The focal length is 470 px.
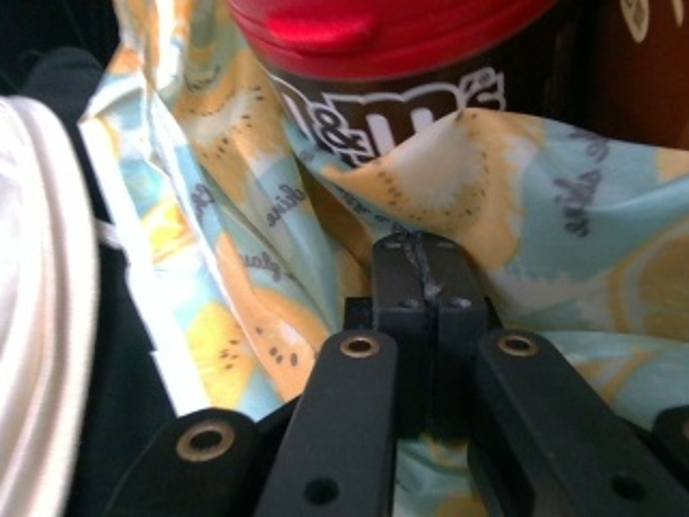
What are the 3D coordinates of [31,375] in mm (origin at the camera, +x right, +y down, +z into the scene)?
(-95, 36, 150)

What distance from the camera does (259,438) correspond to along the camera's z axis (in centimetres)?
5.9

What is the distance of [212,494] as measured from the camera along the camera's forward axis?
0.05 metres

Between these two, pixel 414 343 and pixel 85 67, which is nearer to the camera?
pixel 414 343

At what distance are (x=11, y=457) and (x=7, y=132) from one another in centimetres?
14.2

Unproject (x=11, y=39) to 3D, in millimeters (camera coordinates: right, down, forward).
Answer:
(-251, -166, 376)

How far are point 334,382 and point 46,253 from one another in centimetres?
15.1

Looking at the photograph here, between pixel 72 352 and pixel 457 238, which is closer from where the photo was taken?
pixel 457 238

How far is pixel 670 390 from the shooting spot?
0.246 feet

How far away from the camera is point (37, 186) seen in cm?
18.9

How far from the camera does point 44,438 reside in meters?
0.14

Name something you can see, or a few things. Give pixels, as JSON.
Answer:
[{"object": "red-lidded candy tub", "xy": [403, 42]}]

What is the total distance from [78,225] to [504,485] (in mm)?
176

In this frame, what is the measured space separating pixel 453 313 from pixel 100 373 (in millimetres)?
130

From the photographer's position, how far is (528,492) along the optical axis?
0.06 m

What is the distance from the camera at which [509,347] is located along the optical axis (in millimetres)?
71

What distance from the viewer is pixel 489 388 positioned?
0.07m

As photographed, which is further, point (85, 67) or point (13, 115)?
point (85, 67)
